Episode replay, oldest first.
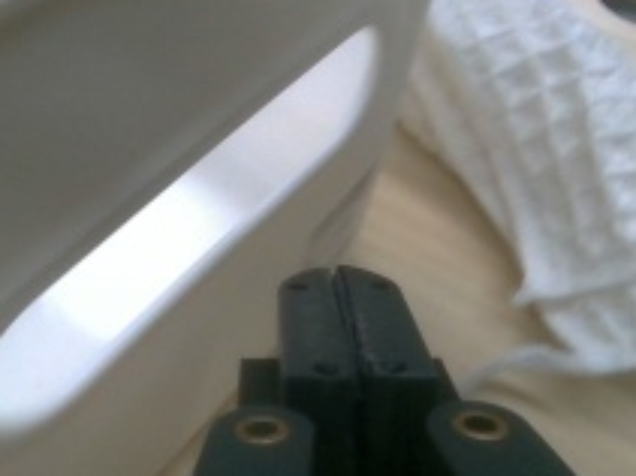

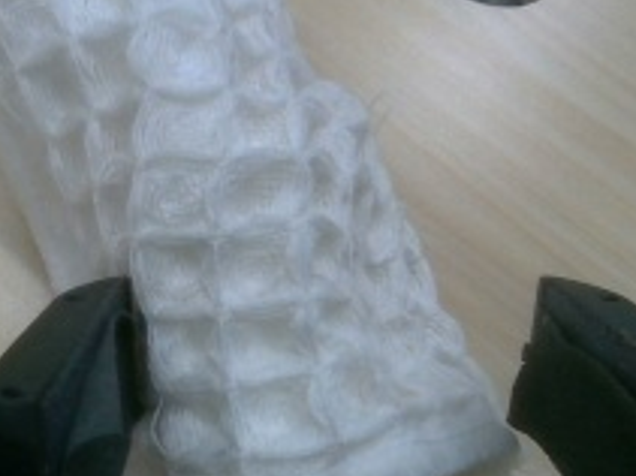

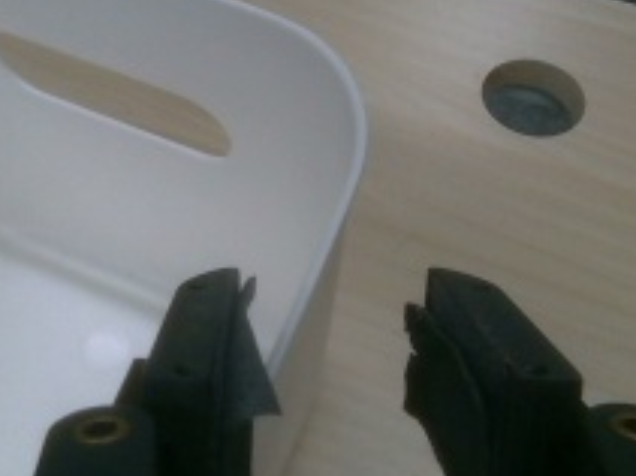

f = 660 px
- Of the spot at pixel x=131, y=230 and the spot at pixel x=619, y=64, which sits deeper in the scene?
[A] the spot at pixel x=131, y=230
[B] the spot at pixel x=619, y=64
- [B] the spot at pixel x=619, y=64
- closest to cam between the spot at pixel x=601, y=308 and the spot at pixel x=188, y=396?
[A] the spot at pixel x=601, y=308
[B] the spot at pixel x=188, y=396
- [B] the spot at pixel x=188, y=396
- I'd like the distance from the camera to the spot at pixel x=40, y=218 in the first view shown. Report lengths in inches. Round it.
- 3in
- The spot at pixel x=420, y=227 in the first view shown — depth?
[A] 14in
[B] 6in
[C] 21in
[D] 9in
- [D] 9in
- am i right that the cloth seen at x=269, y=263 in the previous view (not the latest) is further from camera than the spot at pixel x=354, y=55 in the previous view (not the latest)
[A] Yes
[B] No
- [B] No
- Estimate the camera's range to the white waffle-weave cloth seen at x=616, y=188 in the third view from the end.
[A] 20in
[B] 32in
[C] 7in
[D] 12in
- [C] 7in
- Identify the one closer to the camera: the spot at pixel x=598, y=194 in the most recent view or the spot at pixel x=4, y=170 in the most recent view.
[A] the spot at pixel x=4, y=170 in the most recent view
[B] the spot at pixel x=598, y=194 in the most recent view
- [A] the spot at pixel x=4, y=170 in the most recent view
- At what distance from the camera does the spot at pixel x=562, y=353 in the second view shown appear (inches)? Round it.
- 3in
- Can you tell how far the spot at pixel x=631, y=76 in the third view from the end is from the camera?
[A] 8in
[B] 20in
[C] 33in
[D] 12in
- [A] 8in
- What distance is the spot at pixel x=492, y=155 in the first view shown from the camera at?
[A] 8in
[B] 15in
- [A] 8in
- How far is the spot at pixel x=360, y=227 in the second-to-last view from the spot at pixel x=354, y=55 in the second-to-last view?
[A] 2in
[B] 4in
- [B] 4in
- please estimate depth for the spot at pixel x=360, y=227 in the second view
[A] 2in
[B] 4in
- [B] 4in
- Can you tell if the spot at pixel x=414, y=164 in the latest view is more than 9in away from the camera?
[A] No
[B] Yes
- [B] Yes
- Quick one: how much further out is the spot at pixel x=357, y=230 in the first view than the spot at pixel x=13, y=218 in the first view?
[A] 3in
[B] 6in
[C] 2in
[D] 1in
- [B] 6in
